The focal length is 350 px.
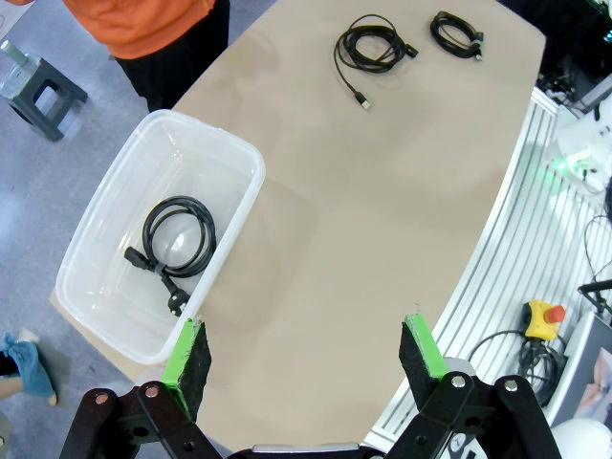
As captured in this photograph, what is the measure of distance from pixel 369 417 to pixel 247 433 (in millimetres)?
197

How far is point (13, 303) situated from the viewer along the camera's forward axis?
137.3 centimetres

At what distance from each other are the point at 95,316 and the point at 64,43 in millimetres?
2325

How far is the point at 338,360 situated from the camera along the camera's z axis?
515 millimetres

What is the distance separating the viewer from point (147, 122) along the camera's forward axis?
463 mm

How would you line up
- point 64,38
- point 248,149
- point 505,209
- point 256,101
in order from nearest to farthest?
1. point 248,149
2. point 256,101
3. point 505,209
4. point 64,38

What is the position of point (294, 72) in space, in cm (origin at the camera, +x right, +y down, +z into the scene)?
(-2.0, -31.3, 61.4)

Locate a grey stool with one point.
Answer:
(38, 91)

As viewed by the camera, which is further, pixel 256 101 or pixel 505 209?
pixel 505 209

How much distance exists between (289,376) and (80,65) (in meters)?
2.184

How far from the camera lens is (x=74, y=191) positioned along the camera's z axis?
4.899ft

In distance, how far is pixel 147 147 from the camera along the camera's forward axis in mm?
489

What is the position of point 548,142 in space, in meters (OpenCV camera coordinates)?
(0.674, -0.261, 0.770)

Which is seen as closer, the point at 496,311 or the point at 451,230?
the point at 451,230

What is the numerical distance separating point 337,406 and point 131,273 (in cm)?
39.4

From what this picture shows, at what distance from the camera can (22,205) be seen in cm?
148.2

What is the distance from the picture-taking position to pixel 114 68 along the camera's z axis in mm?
1630

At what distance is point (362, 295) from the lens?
0.535 meters
